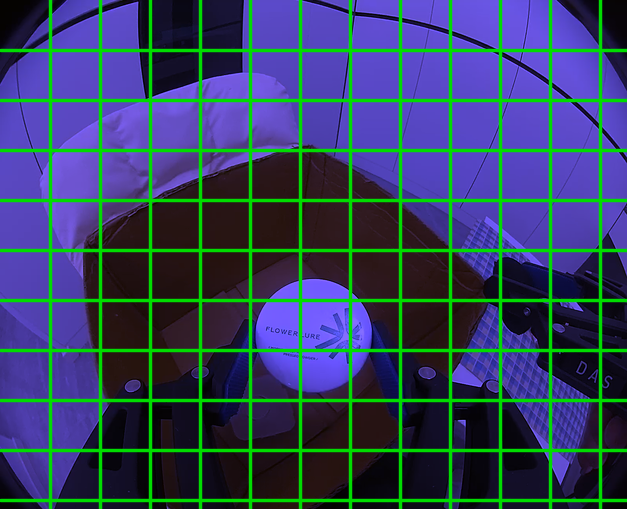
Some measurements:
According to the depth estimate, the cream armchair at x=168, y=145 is 33.2 centimetres from the camera.
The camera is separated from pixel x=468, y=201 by 114.9 centimetres.
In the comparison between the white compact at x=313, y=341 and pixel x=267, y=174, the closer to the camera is the white compact at x=313, y=341.
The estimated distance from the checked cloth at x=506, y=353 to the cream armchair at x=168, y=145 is 69.7 centimetres.
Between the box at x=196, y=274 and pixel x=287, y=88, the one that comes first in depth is the box at x=196, y=274.
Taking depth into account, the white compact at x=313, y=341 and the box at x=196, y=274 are 25.2 centimetres apart.
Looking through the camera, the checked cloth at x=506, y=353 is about 29.8 centimetres away.
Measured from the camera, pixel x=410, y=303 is 27.8 centimetres away.
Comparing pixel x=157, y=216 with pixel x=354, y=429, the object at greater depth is pixel x=157, y=216.
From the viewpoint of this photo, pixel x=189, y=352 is 30.2 centimetres away.
